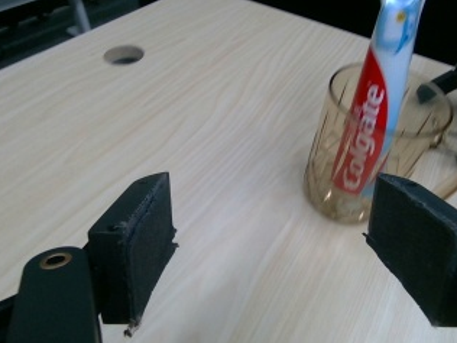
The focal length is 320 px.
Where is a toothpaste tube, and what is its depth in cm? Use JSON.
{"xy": [365, 146], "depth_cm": 19.2}
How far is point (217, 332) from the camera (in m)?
0.197
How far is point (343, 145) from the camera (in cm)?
20.0
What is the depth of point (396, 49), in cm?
18.0
